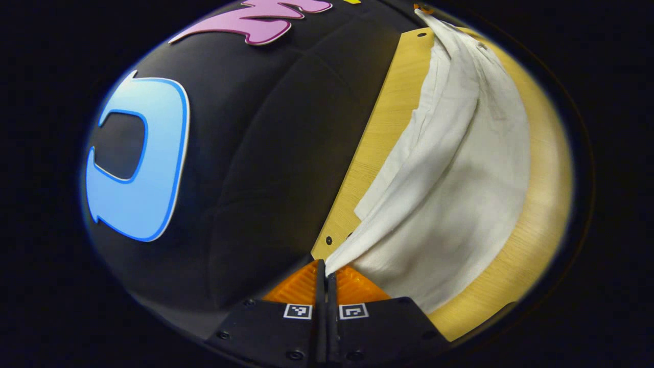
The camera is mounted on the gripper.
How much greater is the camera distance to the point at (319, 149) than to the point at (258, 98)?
I'd say 10.5 centimeters.
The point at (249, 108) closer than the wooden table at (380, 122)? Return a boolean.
true
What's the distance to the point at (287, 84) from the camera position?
It's about 19.9 centimeters away.
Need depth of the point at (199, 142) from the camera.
About 16.0 centimeters from the camera.
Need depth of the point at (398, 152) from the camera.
The point at (398, 152) sits about 29.4 centimeters away.
